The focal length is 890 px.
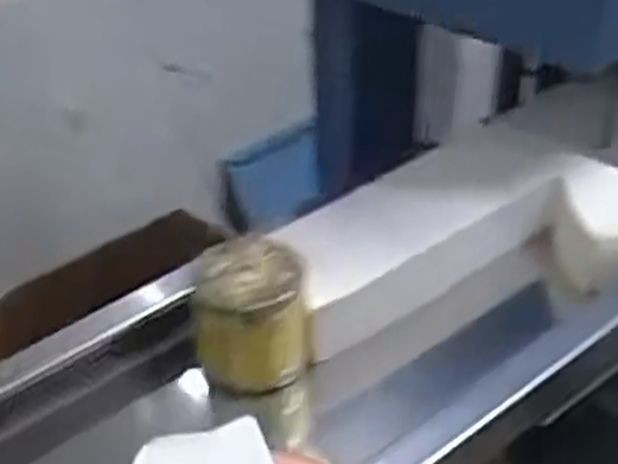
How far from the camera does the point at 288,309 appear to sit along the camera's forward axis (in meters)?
0.703

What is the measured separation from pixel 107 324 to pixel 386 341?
0.797 feet

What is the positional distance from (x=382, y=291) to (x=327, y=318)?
0.054 meters

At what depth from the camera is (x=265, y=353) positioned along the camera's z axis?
715 mm

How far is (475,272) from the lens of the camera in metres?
0.821

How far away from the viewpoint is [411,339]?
804 millimetres

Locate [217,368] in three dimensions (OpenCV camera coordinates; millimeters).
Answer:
(-73, 110, 708)

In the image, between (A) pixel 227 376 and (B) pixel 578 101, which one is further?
(B) pixel 578 101

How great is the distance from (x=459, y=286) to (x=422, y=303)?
4.2cm

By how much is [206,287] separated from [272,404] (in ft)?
0.404

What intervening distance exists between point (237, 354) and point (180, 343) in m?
0.070

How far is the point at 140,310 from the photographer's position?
749mm

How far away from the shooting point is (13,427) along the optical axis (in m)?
0.728

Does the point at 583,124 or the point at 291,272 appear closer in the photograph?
the point at 291,272

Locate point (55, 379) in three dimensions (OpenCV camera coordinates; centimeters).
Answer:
(-21.5, 12.5, 73.2)

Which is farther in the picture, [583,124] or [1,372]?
[583,124]

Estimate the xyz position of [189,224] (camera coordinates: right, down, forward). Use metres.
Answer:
(-0.146, -0.009, 1.073)

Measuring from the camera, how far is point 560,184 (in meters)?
0.879

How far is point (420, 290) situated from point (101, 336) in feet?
0.911

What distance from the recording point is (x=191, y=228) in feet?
3.510

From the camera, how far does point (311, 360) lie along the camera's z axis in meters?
0.746
